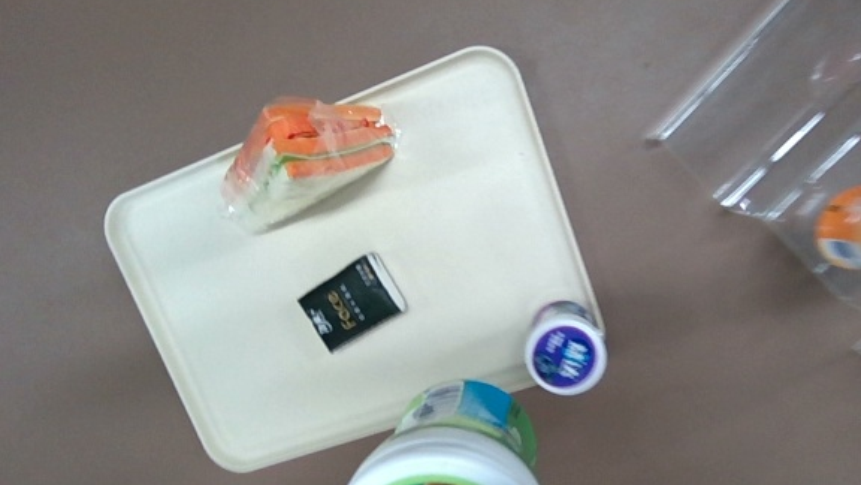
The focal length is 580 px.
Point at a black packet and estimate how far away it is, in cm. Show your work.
Pixel: (352, 301)
Edge pixels: (313, 325), (390, 279)
Size in pixels = √((390 - 313)² + (325 - 279)²) = 90 px
Actual size ≈ 7.4 cm
Depth = focal length · actual size / size in pixels = 580 · 7.4 / 90 = 47.7 cm
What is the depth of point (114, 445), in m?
0.551
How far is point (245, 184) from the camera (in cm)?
42.4
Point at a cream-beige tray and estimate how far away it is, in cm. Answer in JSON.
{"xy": [462, 229], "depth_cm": 46.9}
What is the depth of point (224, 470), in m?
0.543
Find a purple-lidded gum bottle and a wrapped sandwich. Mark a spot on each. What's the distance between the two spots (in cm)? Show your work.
Purple-lidded gum bottle: pixel (565, 351), depth ≈ 39.6 cm
Wrapped sandwich: pixel (308, 148), depth ≈ 38.1 cm
Offset across the image ≈ 21.9 cm
Depth offset = 39.6 - 38.1 = 1.5 cm
Straight-line distance = √(offset across the image² + depth offset²) = √(21.9² + 1.5²) = 22.0 cm
